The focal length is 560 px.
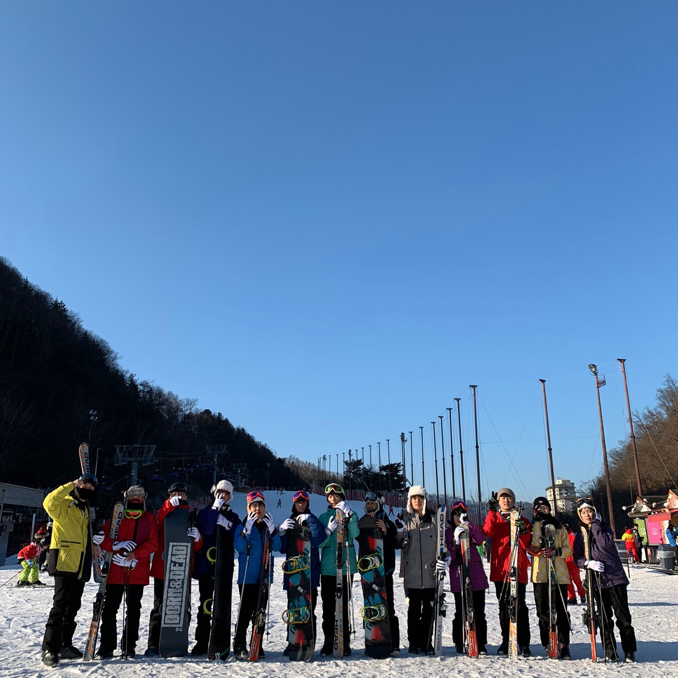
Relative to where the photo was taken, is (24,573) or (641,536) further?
(641,536)

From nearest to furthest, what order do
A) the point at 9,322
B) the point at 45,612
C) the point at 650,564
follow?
1. the point at 45,612
2. the point at 650,564
3. the point at 9,322

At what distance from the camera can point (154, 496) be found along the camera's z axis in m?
59.0

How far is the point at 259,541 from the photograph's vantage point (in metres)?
6.35

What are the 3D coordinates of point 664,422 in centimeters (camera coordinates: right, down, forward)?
(3197, 816, 5516)

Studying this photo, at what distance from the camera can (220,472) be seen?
259ft

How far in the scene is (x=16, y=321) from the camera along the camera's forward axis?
51719mm

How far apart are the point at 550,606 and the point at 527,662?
2.30ft

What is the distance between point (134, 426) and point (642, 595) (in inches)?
2488

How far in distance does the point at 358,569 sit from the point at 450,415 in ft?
174

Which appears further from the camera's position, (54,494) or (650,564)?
(650,564)

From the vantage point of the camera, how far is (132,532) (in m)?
6.36

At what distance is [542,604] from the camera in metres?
6.36

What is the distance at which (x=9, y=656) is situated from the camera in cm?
605

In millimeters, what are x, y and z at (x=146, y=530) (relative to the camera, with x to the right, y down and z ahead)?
(-2196, 2186, 6414)

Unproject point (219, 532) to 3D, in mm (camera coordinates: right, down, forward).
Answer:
(-1328, 2151, 6250)

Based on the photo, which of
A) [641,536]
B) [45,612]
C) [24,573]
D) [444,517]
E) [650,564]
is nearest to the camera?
[444,517]

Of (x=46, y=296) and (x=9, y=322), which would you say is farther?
(x=46, y=296)

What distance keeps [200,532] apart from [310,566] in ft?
4.32

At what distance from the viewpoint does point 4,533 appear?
21.4 m

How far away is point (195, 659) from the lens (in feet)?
19.1

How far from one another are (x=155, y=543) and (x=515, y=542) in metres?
4.14

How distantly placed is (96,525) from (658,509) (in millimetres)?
22820
